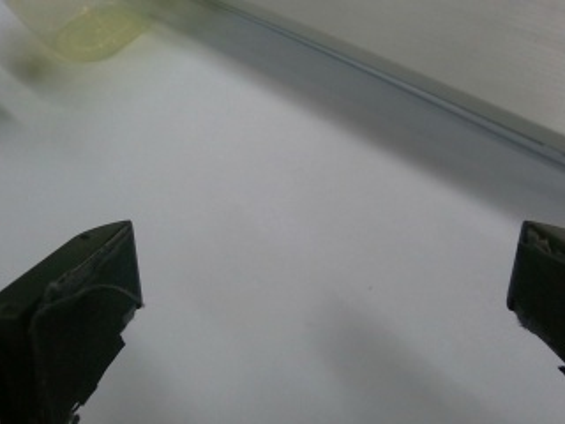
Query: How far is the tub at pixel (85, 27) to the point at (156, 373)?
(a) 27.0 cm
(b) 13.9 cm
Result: a
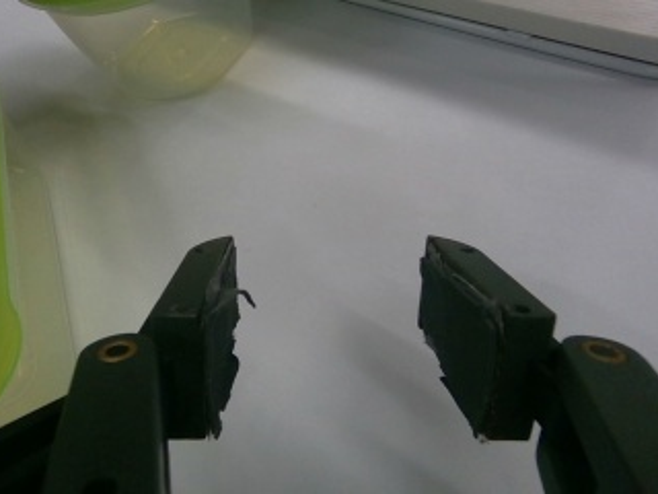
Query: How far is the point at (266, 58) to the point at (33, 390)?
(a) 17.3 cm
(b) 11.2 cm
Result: a
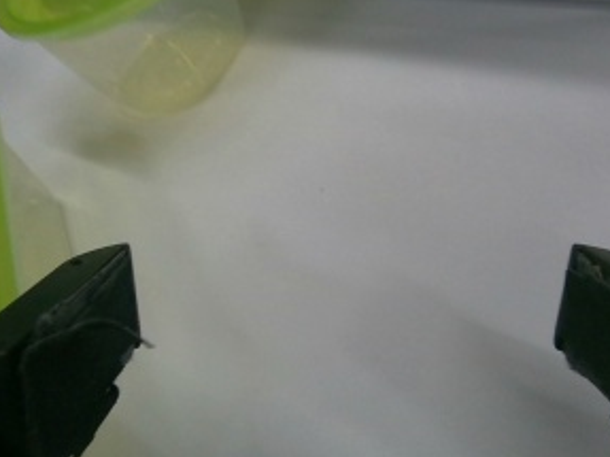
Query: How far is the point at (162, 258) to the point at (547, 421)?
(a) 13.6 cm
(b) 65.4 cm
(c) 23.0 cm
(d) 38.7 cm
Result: a
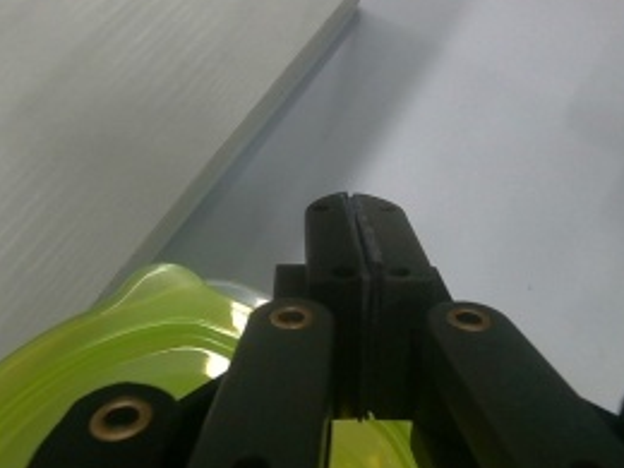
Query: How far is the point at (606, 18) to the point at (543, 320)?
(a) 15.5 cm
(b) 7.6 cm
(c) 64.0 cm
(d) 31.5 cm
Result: a
